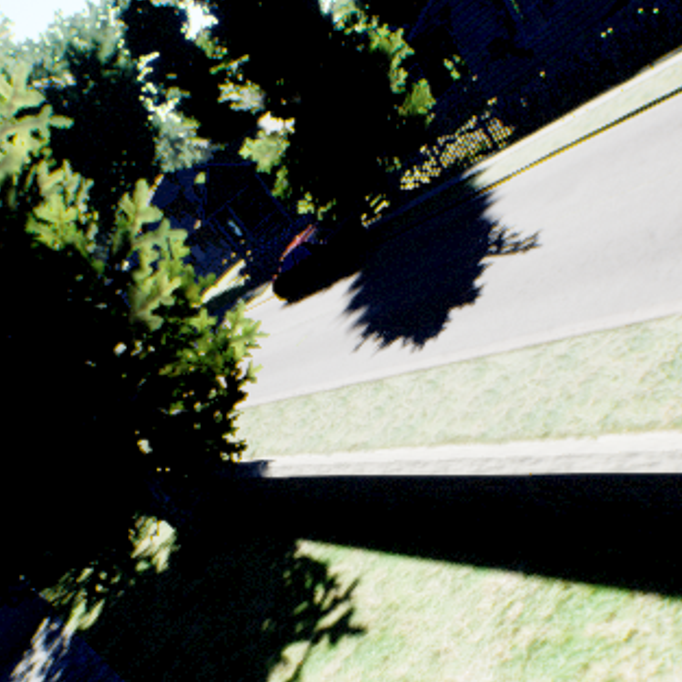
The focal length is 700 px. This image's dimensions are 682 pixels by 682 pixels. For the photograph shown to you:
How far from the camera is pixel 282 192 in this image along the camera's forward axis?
28420 millimetres

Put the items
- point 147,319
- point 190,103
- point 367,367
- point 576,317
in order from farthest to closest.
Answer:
point 190,103 > point 367,367 > point 147,319 > point 576,317

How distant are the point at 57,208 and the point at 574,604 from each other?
7428 millimetres

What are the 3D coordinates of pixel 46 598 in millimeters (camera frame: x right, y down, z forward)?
(-6857, 6048, 15862)

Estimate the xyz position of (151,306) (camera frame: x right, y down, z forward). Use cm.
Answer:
(-280, -42, 1092)

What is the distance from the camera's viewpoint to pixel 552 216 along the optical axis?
14.2 meters

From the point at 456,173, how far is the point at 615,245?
1561 cm

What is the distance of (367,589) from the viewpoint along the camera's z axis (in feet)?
23.8

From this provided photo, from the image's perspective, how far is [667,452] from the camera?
462cm

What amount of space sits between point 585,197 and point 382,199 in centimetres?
1586

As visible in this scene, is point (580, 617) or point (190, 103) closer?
point (580, 617)

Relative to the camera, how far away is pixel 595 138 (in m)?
17.1

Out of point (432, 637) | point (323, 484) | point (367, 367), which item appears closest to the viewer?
point (432, 637)

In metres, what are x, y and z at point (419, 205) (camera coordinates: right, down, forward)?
(2.80, -4.41, 25.38)

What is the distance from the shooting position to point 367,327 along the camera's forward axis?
54.8 ft

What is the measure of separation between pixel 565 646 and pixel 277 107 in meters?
24.4

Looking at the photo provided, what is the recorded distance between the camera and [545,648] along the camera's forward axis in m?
4.90

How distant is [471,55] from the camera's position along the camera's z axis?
26.6 m

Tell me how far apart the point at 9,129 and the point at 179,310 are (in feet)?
11.9

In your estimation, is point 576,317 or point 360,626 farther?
point 576,317

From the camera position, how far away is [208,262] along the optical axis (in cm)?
7496

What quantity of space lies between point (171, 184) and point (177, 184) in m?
0.67

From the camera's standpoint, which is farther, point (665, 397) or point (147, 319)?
point (147, 319)
